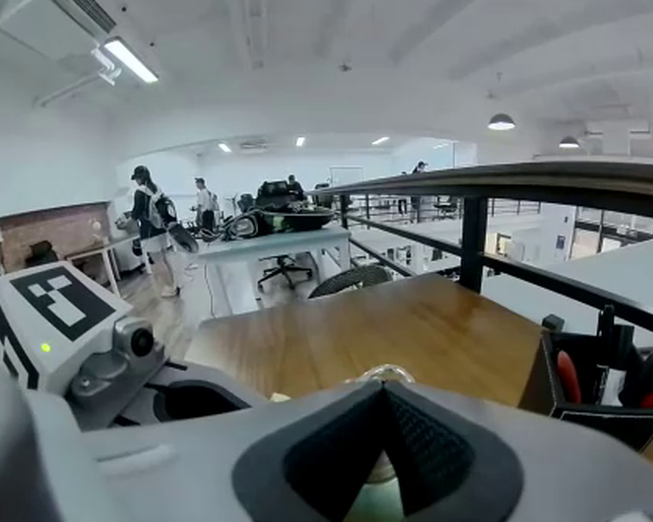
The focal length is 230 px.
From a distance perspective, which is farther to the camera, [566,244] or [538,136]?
[566,244]

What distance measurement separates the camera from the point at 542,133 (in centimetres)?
372.7

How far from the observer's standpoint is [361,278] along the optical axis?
1069mm

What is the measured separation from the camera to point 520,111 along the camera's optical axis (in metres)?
3.557

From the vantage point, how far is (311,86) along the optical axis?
3816 mm

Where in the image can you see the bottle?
(374, 500)

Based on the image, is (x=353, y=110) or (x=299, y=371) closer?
(x=299, y=371)

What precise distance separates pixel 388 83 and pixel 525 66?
2561 mm

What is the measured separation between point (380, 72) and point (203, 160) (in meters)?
4.583

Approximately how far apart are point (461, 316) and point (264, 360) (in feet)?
1.217

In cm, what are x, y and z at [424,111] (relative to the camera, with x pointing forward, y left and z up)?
(403.6, -184.4, 307.1)

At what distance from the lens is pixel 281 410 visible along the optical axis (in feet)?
0.264

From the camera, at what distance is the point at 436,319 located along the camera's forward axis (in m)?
0.412

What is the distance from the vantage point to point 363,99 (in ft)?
12.961

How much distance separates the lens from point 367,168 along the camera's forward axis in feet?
18.690

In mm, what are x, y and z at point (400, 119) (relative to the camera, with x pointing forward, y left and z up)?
(4141, -1368, 2854)

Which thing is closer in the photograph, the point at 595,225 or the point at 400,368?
the point at 400,368

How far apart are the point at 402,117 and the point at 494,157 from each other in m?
2.473
